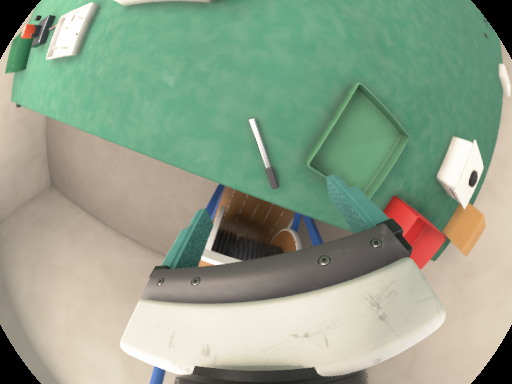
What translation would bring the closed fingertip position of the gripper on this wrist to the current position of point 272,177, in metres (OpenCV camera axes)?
(0.027, -0.041, 0.231)

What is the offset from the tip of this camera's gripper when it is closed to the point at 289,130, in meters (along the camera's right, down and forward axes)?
(0.061, -0.139, 0.195)

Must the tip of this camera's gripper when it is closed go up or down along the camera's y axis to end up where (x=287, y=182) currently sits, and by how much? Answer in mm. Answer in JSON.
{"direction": "up", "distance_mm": 31}

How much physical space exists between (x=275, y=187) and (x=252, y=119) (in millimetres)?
159

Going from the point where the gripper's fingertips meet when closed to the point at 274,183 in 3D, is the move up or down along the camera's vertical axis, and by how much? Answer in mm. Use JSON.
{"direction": "up", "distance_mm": 28}

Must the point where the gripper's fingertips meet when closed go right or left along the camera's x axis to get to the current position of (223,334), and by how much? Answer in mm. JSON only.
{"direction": "left", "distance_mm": 19}

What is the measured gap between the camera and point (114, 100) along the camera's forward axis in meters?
0.306

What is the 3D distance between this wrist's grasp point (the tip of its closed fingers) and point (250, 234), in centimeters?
110.2

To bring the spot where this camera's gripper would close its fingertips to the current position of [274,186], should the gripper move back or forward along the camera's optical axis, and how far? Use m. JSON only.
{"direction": "forward", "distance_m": 0.240}

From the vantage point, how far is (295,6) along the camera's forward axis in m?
0.214

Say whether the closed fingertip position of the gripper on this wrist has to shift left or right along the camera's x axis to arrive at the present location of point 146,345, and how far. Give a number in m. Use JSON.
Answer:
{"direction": "left", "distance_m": 0.047}

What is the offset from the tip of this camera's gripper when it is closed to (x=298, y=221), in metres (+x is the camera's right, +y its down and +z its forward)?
(0.248, 0.169, 0.867)

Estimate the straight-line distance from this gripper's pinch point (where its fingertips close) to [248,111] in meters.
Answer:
0.252

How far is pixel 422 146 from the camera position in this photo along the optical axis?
333 millimetres

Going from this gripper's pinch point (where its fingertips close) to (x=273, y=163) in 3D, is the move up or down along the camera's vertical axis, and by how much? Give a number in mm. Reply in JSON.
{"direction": "up", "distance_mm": 72}

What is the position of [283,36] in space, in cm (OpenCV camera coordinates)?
(5.7, -32.2, 25.5)

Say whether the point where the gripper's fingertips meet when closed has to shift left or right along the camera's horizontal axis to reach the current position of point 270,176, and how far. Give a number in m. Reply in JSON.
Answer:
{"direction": "right", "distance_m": 0.023}

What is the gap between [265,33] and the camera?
0.830 feet
